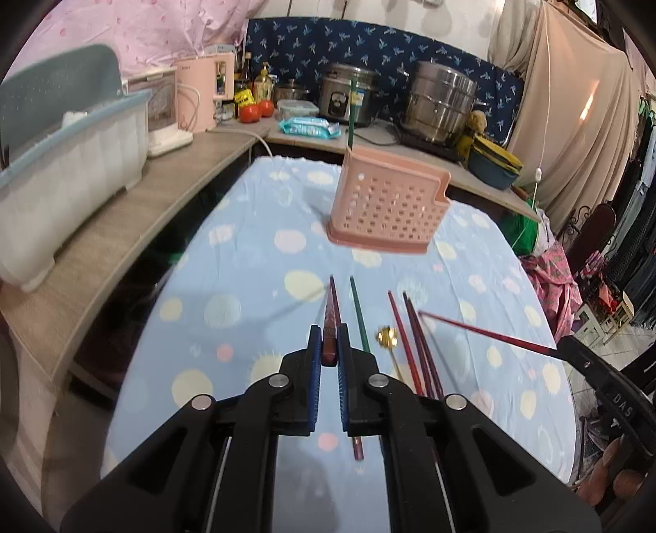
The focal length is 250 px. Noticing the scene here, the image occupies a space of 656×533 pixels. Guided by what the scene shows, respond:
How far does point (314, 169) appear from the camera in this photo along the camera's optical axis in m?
0.587

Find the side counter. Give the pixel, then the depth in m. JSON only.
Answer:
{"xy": [135, 213], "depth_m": 0.310}

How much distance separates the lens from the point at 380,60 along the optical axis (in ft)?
2.930

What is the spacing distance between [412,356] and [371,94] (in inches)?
38.88

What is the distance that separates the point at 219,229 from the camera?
0.376m

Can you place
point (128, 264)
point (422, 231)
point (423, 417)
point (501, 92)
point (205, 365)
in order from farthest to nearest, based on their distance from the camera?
point (501, 92)
point (422, 231)
point (128, 264)
point (205, 365)
point (423, 417)

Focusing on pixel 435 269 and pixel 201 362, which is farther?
pixel 435 269

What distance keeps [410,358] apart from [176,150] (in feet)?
2.145

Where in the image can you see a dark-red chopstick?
(330,324)

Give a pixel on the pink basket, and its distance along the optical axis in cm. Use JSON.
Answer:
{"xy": [386, 205], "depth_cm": 35.9}

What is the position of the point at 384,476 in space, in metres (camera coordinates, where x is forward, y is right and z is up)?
(0.182, 0.055, -0.209)

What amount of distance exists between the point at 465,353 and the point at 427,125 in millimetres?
849

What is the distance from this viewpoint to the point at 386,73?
37.20 inches

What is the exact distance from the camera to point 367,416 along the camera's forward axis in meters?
0.063

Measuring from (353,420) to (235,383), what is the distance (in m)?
0.209

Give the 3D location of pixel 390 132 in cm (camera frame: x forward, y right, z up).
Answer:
(100.0, 28.0, 60.0)

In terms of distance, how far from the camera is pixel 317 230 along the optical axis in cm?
41.7

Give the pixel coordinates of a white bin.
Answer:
(62,172)

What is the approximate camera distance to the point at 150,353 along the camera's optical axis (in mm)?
222

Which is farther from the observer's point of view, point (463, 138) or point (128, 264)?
point (463, 138)

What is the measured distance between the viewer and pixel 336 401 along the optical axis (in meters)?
0.236

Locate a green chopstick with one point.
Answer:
(351,115)
